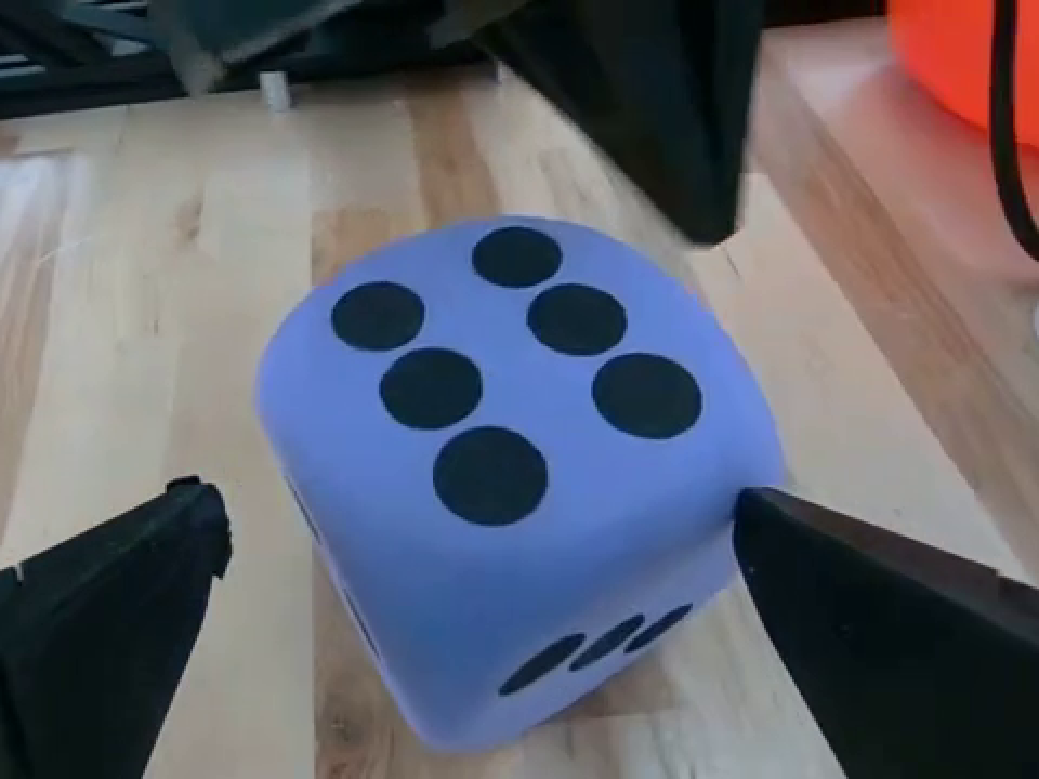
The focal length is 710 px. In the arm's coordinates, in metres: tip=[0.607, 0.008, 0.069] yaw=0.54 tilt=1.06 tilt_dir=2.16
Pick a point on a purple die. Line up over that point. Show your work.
Purple die: at (514, 468)
Where the gripper would land: (486, 512)
Error right in the picture ≈ 0.004 m
Error up in the picture ≈ 0.003 m
Picture right, in the arm's axes = (cos(yaw), sin(yaw)) = (cos(0.54), sin(0.54)) = (0.858, 0.514)
Picture up, in the arm's axes = (-sin(yaw), cos(yaw)) = (-0.514, 0.858)
Move = error right × picture right + error up × picture up = 0.004 × (0.858, 0.514) + 0.003 × (-0.514, 0.858) = (0.002, 0.005) m
Goal = tip + move = (0.607, 0.008) + (0.002, 0.005) = (0.609, 0.013) m
Distance to move = √(0.002² + 0.005²) = 0.005 m
Lined up before the move (within 0.02 m)? 0.005 < 0.02, so yes
